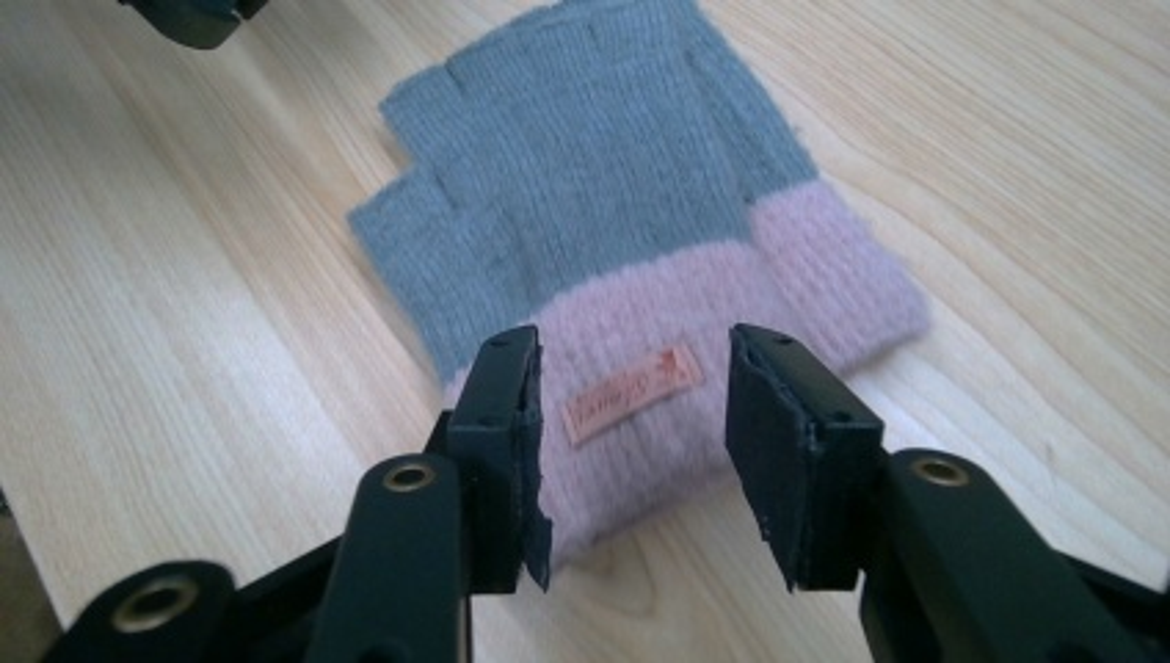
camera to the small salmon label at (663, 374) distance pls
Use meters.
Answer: roughly 0.135 m
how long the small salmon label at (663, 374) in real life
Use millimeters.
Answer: roughly 32 mm
